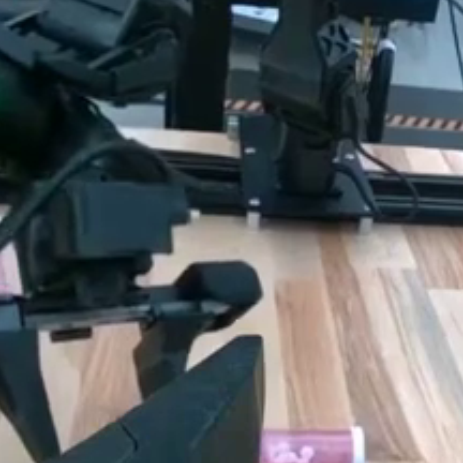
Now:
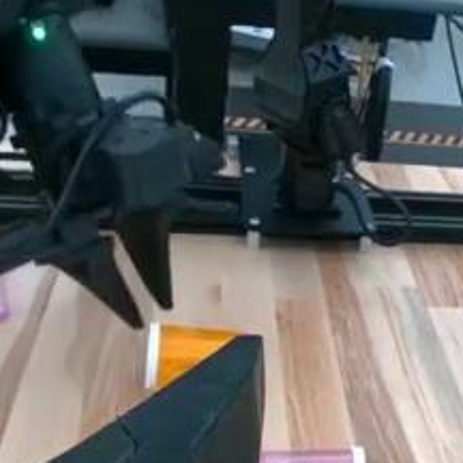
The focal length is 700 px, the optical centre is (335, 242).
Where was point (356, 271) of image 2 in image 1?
[356, 252]
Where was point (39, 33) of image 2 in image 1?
moved
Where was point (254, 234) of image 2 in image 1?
[254, 215]
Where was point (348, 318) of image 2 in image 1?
[348, 299]
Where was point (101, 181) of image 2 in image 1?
moved
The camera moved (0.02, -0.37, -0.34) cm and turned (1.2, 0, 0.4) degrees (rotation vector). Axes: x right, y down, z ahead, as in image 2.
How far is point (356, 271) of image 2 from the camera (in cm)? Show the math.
Match in image 1: (356, 252)
Lens distortion: small
Without the rotation = (356, 252) rotated by (-1.2, 0, -0.4) degrees = (356, 267)
Parallax in y = 267 − 271 = -4 px, too small to triangulate
Depth ≈ 64.8 cm
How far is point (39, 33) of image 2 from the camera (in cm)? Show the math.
Match in image 1: it moved, so can't triangulate
Depth ≈ 40.0 cm
